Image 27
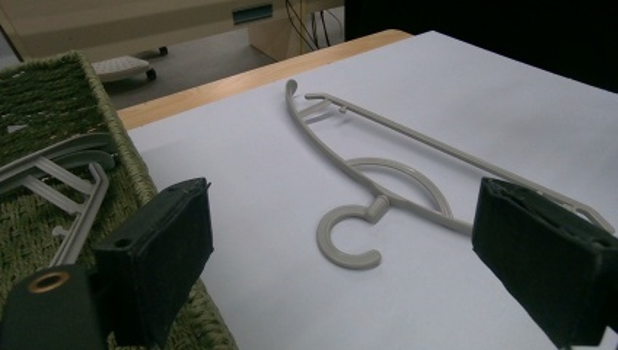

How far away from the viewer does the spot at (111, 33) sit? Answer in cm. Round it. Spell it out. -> One hundred nineteen centimetres
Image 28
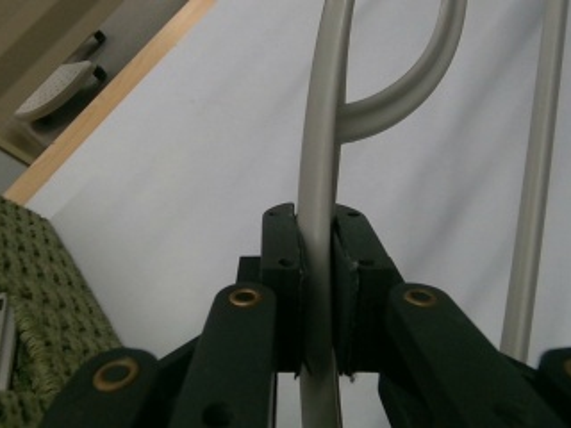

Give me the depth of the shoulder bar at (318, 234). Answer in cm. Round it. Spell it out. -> Nine centimetres
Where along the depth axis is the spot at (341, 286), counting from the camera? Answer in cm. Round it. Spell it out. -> Eight centimetres
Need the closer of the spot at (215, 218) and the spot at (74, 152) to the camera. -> The spot at (215, 218)
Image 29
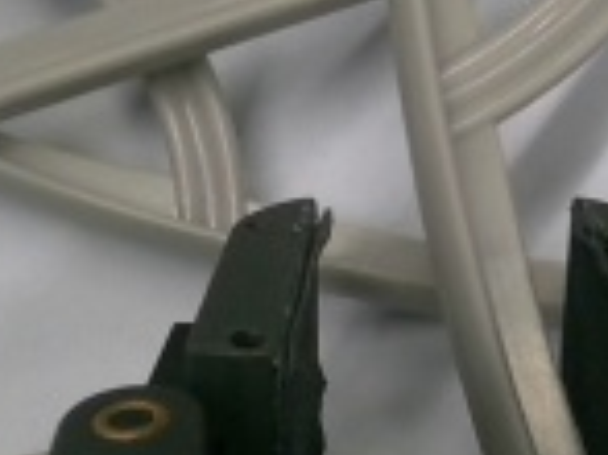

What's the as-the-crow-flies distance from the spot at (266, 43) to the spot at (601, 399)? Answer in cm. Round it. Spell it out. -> Eight centimetres
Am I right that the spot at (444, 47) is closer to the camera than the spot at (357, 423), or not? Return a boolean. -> True
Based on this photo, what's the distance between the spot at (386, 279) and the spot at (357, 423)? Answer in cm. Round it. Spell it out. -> Two centimetres
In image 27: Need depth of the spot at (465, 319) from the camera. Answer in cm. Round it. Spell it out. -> Twenty-three centimetres
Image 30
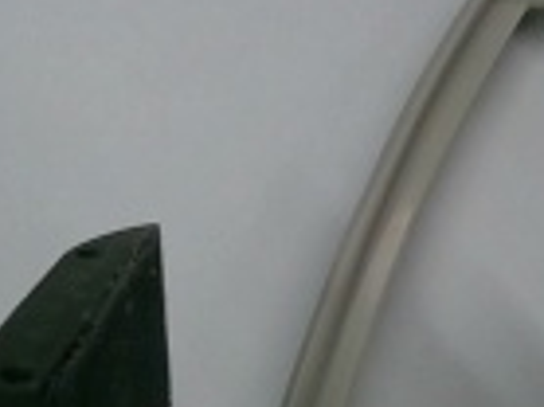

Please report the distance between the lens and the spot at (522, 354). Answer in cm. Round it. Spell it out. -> Thirteen centimetres
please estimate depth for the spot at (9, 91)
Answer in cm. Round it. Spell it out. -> Sixteen centimetres
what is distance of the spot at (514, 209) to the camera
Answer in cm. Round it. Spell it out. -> Fourteen centimetres
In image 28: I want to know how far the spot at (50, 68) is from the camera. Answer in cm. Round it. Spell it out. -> One hundred twenty-four centimetres
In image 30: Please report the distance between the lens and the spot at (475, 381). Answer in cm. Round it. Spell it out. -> Thirteen centimetres
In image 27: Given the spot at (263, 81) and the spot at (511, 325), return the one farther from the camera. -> The spot at (263, 81)
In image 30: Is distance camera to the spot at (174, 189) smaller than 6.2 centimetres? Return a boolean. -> False
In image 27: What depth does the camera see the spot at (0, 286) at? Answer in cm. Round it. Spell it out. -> Twenty-four centimetres
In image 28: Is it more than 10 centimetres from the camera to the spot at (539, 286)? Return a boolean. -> True
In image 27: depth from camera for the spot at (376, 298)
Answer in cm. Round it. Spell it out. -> Twenty-four centimetres
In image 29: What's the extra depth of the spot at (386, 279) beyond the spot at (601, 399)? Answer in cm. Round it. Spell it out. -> Four centimetres
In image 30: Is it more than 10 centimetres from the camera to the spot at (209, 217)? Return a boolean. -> True
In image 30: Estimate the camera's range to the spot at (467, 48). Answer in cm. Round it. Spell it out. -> Fifteen centimetres
